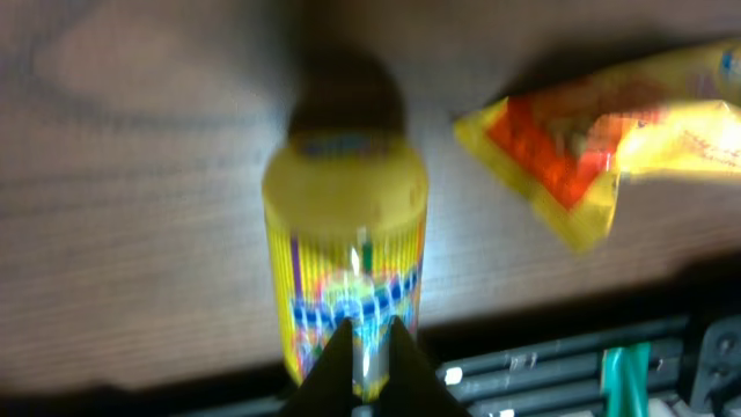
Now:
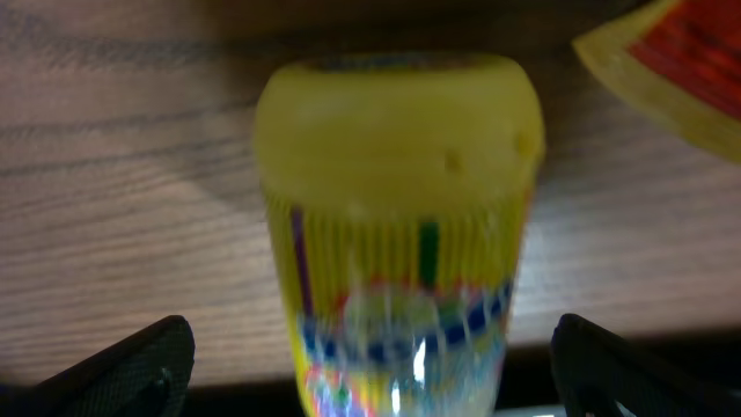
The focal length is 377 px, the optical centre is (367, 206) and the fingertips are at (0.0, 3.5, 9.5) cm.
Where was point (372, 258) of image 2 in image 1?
[337, 258]
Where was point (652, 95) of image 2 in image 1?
[491, 162]
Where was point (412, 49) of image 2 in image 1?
[342, 126]
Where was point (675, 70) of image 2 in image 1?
[504, 146]
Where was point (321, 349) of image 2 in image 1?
[305, 316]
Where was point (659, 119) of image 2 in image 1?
[495, 176]
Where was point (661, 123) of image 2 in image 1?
[496, 177]
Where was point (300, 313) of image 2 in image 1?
[292, 294]
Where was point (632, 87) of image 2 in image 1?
[481, 155]
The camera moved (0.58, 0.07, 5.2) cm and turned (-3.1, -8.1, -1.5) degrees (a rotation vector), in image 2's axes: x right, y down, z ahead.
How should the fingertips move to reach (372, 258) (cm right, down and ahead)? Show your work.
Same point in image 1: (337, 258)
Lens distortion: small
With the camera's turn undone = (337, 258) rotated by (3.1, 8.1, 1.5) degrees = (389, 237)
Disparity in y = 237 - 258 = -21 px
Pixels from centre = 237 - 206 = 31 px
Depth = (focal length * move down - pixels from centre * move ahead) / disparity = (377 * 0.07 - 31 * 5.2) / (-21) = (26.39 - 161.2) / (-21) = -134.81 / (-21) = 6.4 cm
Right of the camera = (x - centre x) * depth / focal length = (372 - 367) * 6.4 / 377 = 0.1 cm
Down from the camera = (y - centre y) * depth / focal length = (258 - 206) * 6.4 / 377 = 0.9 cm
From the fingertips = (right, down, depth) - fingertips = (0.1, 0.9, 6.4) - (0.0, 3.5, 9.5) = (0.1, -2.6, -3.1) cm
Between the fingers? no
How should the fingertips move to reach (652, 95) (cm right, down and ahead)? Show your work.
Same point in image 1: (491, 162)
Lens distortion: small
With the camera's turn undone = (491, 162) rotated by (3.1, 8.1, 1.5) degrees = (556, 142)
Disparity in x = 556 - 652 = -96 px
Pixels from centre = 556 - 367 = 189 px
Depth = (focal length * move right - pixels from centre * move ahead) / disparity = (377 * 0.58 - 189 * 5.2) / (-96) = (218.66 - 982.8) / (-96) = -764.14 / (-96) = 8.0 cm
Right of the camera = (x - centre x) * depth / focal length = (652 - 367) * 8.0 / 377 = 6.0 cm
Down from the camera = (y - centre y) * depth / focal length = (95 - 206) * 8.0 / 377 = -2.4 cm
From the fingertips = (right, down, depth) - fingertips = (6.0, -2.4, 8.0) - (0.0, 3.5, 9.5) = (6.0, -5.9, -1.5) cm
Between the fingers? no
